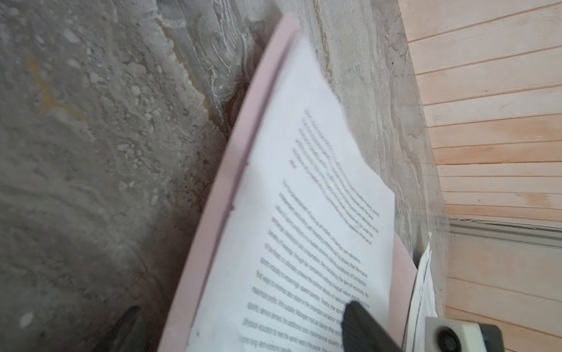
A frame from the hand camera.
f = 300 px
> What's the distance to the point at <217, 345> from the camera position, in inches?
4.5
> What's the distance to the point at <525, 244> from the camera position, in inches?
34.2
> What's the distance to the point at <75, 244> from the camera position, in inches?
3.4
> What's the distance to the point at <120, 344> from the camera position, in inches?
3.0
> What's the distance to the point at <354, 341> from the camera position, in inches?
3.6
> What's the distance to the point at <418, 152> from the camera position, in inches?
20.7
